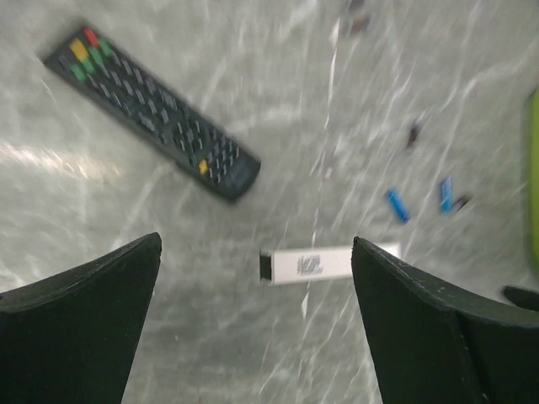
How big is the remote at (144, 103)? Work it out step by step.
True size ≈ 18.0 cm
Edges: (63, 42), (251, 183)
Apparent size = √((251 - 63)² + (183 - 42)²) = 235 px
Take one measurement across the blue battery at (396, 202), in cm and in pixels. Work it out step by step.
True size ≈ 4.4 cm
Edges: (389, 189), (406, 221)
Apparent size = √((406 - 389)² + (221 - 189)²) = 36 px
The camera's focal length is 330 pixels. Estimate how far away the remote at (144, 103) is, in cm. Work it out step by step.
Distance = focal length · true size / apparent size = 330 · 18.0 / 235 = 25.3 cm
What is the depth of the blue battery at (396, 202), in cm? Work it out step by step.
Distance = focal length · true size / apparent size = 330 · 4.4 / 36 = 40.3 cm
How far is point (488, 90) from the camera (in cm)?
48.3
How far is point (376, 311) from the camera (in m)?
0.12
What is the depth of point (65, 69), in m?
0.24
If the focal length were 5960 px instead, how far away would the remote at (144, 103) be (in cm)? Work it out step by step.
Distance = focal length · true size / apparent size = 5960 · 18.0 / 235 = 456.5 cm
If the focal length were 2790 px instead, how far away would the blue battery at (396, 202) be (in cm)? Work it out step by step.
Distance = focal length · true size / apparent size = 2790 · 4.4 / 36 = 341.0 cm
